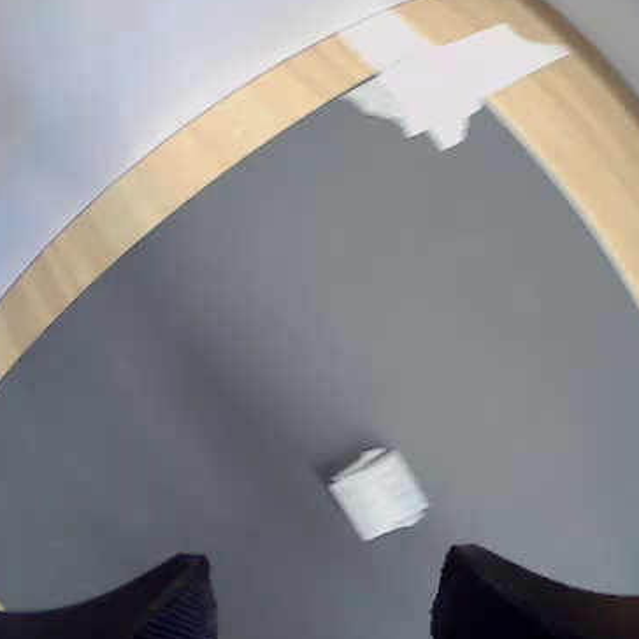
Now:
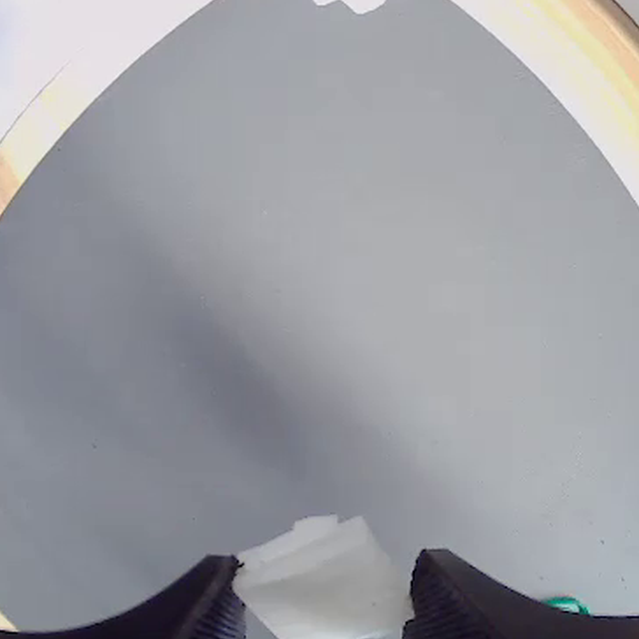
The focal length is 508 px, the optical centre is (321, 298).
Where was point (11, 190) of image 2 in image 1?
[106, 260]
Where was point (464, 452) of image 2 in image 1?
[487, 518]
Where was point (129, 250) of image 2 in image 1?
[232, 341]
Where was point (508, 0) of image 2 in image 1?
[563, 135]
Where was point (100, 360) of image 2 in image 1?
[196, 431]
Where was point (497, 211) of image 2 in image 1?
[534, 334]
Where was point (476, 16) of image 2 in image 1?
[536, 154]
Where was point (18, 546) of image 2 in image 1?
[68, 575]
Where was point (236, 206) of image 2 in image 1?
[331, 317]
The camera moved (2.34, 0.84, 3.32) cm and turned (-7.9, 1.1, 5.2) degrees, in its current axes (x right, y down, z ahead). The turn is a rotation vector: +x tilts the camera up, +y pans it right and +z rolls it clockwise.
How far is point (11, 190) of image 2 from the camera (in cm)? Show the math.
Match in image 1: (106, 260)
Lens distortion: too large to triangulate
Depth by eye ≈ 13.7 cm
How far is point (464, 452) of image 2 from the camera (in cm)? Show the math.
Match in image 1: (487, 518)
Lens distortion: too large to triangulate
Depth by eye ≈ 13.8 cm
